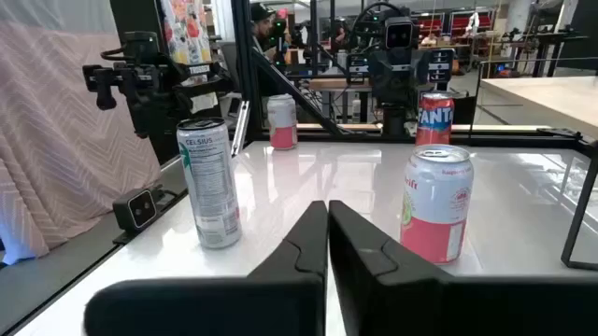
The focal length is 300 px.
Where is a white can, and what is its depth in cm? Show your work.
Location: (281, 103)
Opposite edges: (280, 95), (284, 148)
Size in pixels = sqrt((284 - 280)^2 + (148 - 95)^2) = 53 px
True size: about 12.3 cm
Depth = focal length * true size / size in pixels = 300 * 12.3 / 53 = 69.6 cm
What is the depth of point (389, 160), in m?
0.626
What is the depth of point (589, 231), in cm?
36.9
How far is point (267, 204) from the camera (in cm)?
47.6
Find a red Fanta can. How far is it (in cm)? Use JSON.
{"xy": [436, 104], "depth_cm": 58.5}
